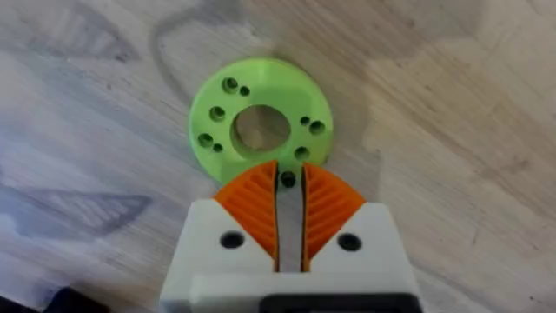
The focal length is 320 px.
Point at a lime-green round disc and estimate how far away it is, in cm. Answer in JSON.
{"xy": [261, 81], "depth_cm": 18.5}
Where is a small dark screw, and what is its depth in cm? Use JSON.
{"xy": [288, 176], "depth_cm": 22.0}
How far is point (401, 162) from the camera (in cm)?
23.1
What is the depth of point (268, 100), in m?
0.189
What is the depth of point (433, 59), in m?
0.203
